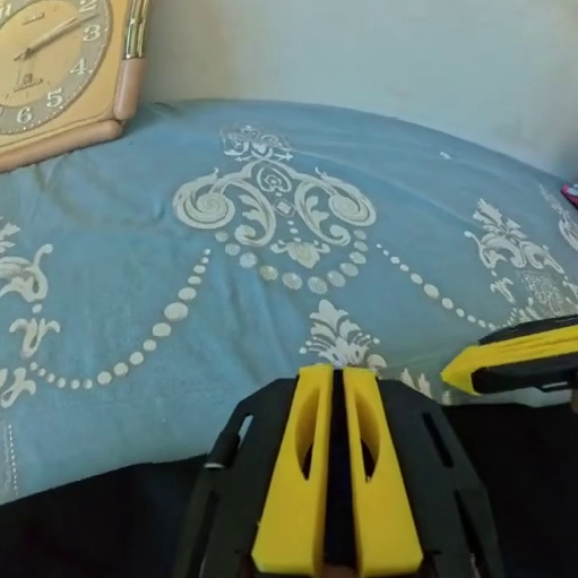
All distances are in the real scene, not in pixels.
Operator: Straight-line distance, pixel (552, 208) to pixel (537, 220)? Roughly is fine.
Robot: About 178 millimeters, straight-line.
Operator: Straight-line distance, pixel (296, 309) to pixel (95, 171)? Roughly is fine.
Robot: About 363 millimeters, straight-line.
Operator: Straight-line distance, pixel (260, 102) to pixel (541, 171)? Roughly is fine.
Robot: About 934 millimeters, straight-line.
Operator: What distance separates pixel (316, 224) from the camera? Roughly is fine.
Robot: Its depth is about 395 millimeters.
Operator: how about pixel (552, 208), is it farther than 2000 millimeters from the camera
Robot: no
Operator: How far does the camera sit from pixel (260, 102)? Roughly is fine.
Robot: Its depth is about 625 millimeters.
